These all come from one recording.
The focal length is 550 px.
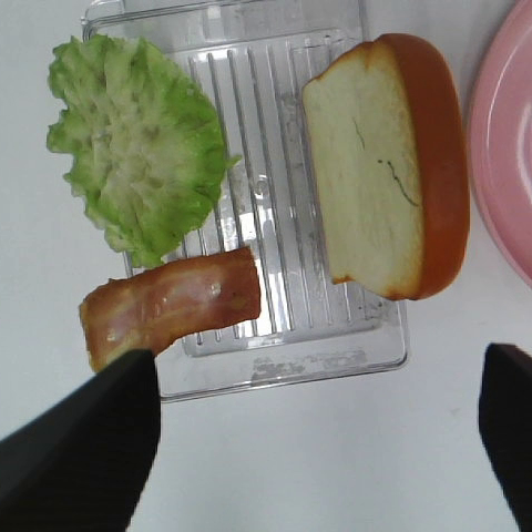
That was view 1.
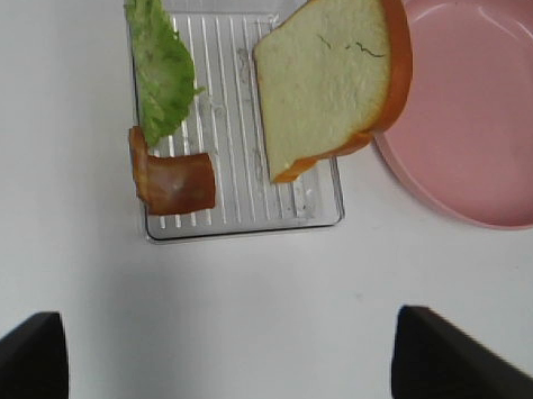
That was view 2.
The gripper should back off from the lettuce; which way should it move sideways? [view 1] right
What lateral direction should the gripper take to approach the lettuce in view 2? left
